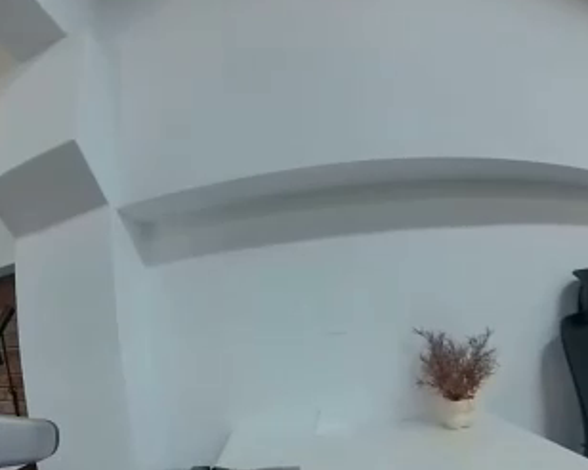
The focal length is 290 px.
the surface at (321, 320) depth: 82 centimeters
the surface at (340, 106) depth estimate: 86 centimeters
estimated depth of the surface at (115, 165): 79 centimeters
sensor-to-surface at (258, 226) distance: 90 centimeters
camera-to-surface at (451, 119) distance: 87 centimeters
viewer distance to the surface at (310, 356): 79 centimeters
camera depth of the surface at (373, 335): 82 centimeters
